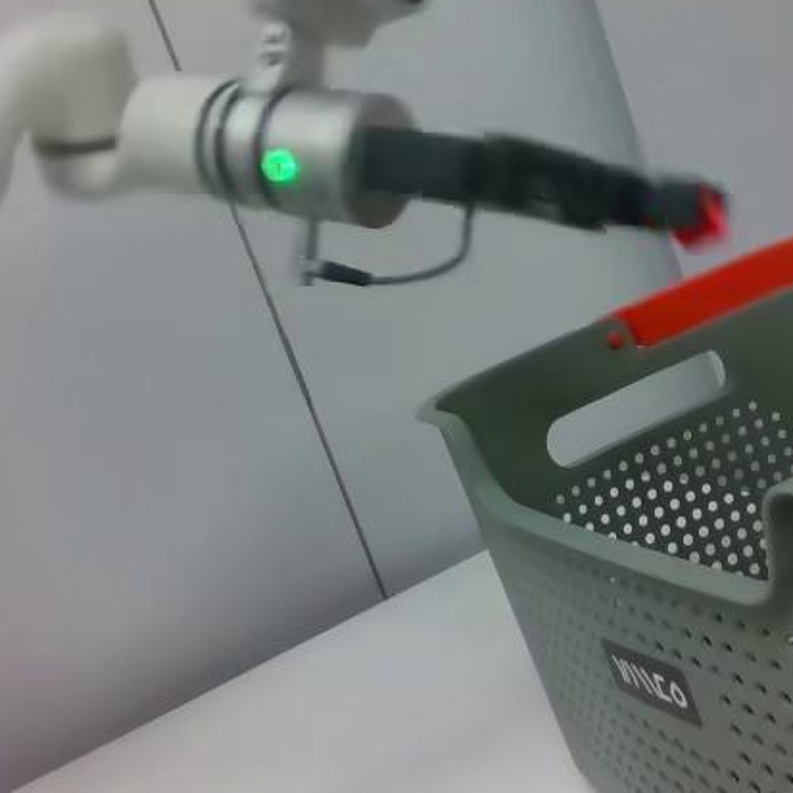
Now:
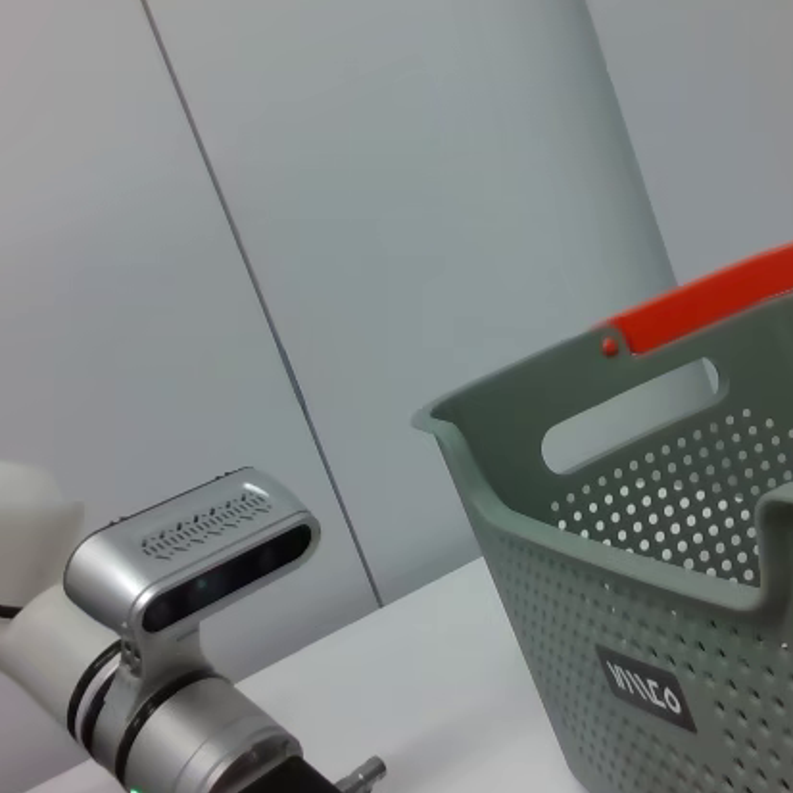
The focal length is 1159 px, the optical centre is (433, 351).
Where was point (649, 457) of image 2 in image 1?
[655, 450]
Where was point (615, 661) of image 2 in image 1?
[621, 655]
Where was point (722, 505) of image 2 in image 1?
[728, 499]
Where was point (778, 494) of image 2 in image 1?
[786, 487]
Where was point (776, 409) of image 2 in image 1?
[783, 402]
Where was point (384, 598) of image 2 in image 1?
[389, 588]
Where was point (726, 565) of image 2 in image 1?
[732, 559]
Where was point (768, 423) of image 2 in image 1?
[775, 416]
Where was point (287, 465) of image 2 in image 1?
[291, 458]
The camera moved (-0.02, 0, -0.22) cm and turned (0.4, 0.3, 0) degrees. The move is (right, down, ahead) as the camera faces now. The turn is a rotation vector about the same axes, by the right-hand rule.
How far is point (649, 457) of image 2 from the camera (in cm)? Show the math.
Same point in image 1: (655, 450)
Lens distortion: small
Without the rotation = (655, 450) rotated by (-0.4, -0.3, 0) degrees = (649, 458)
Shift in y = 458 - 457 = 1 px, too small to triangulate
Estimated depth ≈ 62.2 cm
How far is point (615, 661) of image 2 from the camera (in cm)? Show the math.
Same point in image 1: (621, 655)
Lens distortion: small
Without the rotation = (621, 655) rotated by (-0.4, -0.3, 0) degrees = (615, 663)
Shift in y = 663 - 661 = 2 px, too small to triangulate
Estimated depth ≈ 43.1 cm
